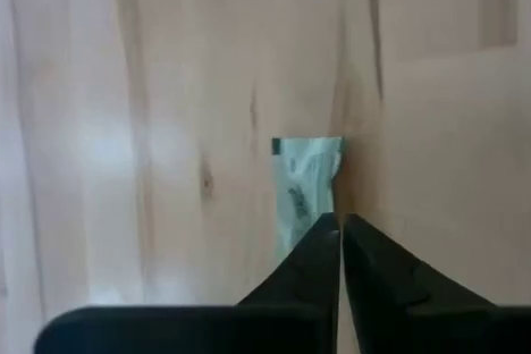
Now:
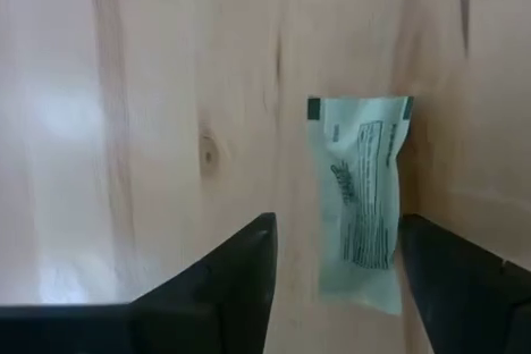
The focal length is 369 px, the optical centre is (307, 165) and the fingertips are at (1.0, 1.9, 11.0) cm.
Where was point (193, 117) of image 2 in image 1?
[195, 153]
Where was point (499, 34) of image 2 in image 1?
[404, 88]
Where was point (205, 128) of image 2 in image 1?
[204, 162]
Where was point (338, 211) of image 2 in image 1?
[291, 223]
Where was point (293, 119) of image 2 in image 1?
[264, 154]
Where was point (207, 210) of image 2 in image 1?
[205, 227]
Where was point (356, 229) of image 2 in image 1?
[305, 235]
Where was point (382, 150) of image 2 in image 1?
[322, 176]
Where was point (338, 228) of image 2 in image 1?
[290, 235]
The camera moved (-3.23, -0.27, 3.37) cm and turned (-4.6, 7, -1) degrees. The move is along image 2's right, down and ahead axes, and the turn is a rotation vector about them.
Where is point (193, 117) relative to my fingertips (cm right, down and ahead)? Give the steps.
Match in image 1: (195, 153)
Lens distortion: small
Corrected for the turn = (195, 153) rotated by (4.6, -7, 1) degrees = (143, 119)
Parallax in x = 143 - 193 = -50 px
Pixels from centre = 143 - 307 = -164 px
Depth = (focal length · move right - pixels from centre · move ahead) / parallax = (369 · (-3.23) - (-164) · 3.37) / (-50) = (-1191.87 - (-552.68)) / (-50) = -639.19 / (-50) = 12.8 cm
Right of the camera = (x - centre x) · depth / focal length = (193 - 307) · 12.8 / 369 = -4.0 cm
Down from the camera = (y - centre y) · depth / focal length = (117 - 165) · 12.8 / 369 = -1.7 cm
Offset = (right, down, depth) - fingertips = (-4.0, -1.7, 12.8) - (1.0, 1.9, 11.0) = (-5.0, -3.6, 1.8) cm
Between the fingers? no
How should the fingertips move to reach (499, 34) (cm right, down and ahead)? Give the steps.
Match in image 1: (404, 88)
Lens distortion: small
Corrected for the turn = (404, 88) rotated by (4.6, -7, 1) degrees = (360, 60)
Parallax in x = 360 - 499 = -139 px
Pixels from centre = 360 - 307 = 53 px
Depth = (focal length · move right - pixels from centre · move ahead) / parallax = (369 · (-3.23) - 53 · 3.37) / (-139) = (-1191.87 - 178.61) / (-139) = -1370.48 / (-139) = 9.9 cm
Right of the camera = (x - centre x) · depth / focal length = (499 - 307) · 9.9 / 369 = 5.2 cm
Down from the camera = (y - centre y) · depth / focal length = (34 - 165) · 9.9 / 369 = -3.5 cm
Offset = (right, down, depth) - fingertips = (5.2, -3.5, 9.9) - (1.0, 1.9, 11.0) = (4.2, -5.4, -1.1) cm
Between the fingers? no
